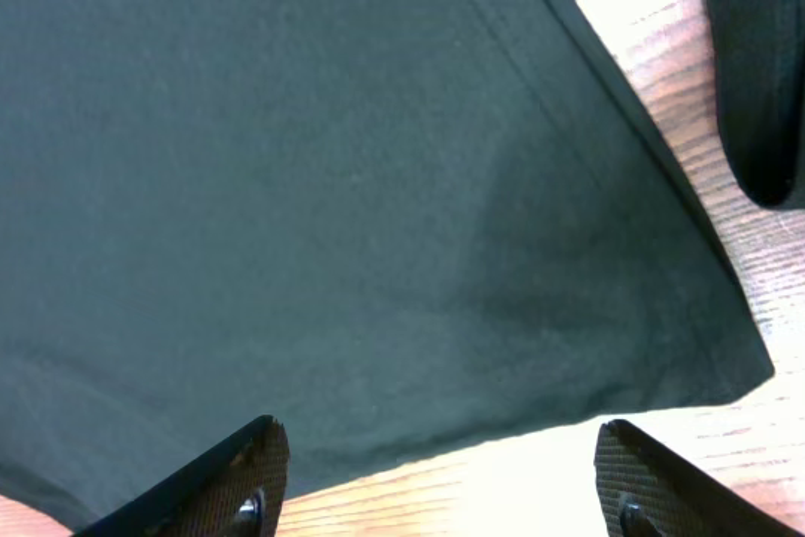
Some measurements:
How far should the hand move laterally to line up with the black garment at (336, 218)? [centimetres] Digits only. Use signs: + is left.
4.5
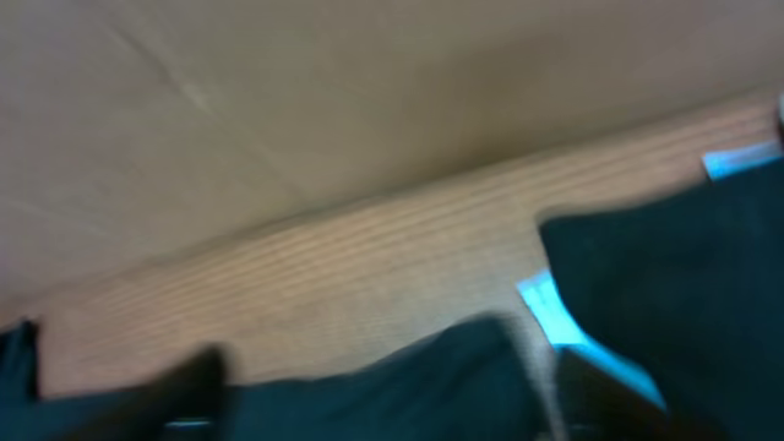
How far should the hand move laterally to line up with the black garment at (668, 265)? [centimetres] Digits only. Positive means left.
-14.4
